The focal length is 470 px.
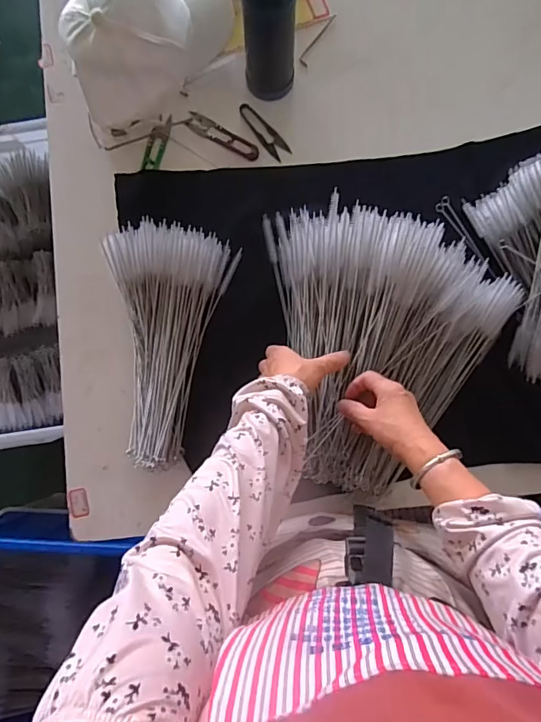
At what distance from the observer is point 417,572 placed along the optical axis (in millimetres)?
424

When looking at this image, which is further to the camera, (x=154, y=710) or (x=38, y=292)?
(x=38, y=292)

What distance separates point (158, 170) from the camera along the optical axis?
26.43 inches

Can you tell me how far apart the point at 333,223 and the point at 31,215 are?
0.691 m

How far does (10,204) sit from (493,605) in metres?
1.075

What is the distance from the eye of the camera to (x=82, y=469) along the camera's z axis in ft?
2.074

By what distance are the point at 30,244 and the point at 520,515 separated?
3.299 feet

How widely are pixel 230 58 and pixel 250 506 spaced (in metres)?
0.634

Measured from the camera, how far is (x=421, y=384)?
0.594 meters

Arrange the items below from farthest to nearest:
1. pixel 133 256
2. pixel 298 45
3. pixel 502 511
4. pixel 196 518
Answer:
1. pixel 298 45
2. pixel 133 256
3. pixel 502 511
4. pixel 196 518

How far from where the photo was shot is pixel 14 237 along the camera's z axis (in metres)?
0.992

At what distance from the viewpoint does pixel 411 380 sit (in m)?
0.595

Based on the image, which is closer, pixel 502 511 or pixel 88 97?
pixel 502 511

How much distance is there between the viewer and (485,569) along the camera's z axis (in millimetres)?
378

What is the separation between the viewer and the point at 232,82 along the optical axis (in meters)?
0.675

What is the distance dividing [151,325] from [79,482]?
23.5cm

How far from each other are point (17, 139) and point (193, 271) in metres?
0.570

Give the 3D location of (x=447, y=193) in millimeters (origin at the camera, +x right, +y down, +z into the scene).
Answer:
(254, -241, 672)

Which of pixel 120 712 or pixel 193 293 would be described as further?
pixel 193 293

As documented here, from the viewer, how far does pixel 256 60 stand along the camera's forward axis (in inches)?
24.17

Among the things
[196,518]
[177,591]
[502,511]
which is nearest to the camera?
[177,591]

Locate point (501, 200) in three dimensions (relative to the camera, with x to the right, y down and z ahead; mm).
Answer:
(298, -208, 605)

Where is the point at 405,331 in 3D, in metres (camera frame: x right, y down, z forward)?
(0.170, -0.037, 0.590)
